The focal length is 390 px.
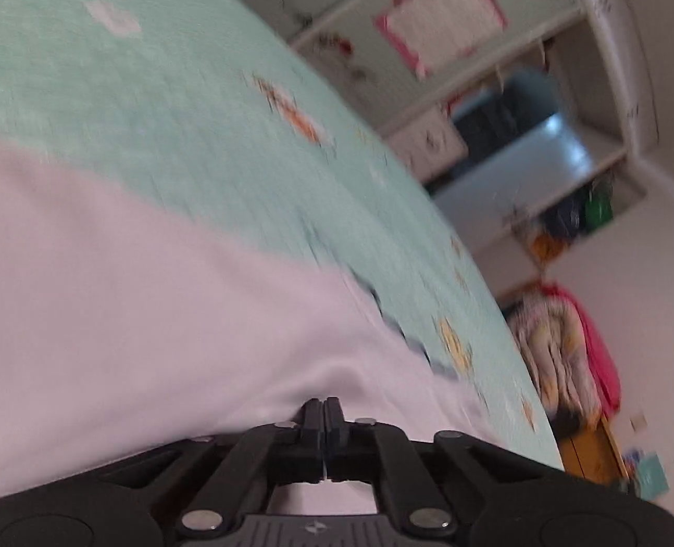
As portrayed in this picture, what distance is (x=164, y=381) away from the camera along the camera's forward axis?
8.5 cm

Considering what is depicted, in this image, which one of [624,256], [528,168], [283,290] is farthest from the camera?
[528,168]

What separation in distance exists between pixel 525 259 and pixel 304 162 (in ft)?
8.613

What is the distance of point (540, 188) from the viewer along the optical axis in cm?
246.4

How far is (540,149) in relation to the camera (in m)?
2.787

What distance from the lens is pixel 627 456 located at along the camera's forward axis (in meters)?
1.470

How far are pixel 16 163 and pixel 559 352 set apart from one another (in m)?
1.832

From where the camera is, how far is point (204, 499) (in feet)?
0.196

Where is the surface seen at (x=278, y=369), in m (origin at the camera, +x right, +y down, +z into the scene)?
(-0.019, 0.032, 0.125)

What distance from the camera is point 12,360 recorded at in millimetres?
57

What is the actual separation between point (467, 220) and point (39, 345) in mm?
2954

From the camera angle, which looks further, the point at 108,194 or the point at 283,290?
the point at 283,290

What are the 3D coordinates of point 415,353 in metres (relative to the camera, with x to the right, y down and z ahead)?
(0.055, 0.055, 0.264)

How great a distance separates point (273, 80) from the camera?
0.431m

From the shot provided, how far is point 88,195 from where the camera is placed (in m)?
0.100

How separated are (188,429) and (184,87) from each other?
0.689ft

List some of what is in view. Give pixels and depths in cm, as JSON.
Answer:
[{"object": "pale pinkish-white garment", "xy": [87, 298], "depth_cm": 8.3}, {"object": "mint-green quilted bedspread", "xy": [176, 105], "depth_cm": 18.8}]
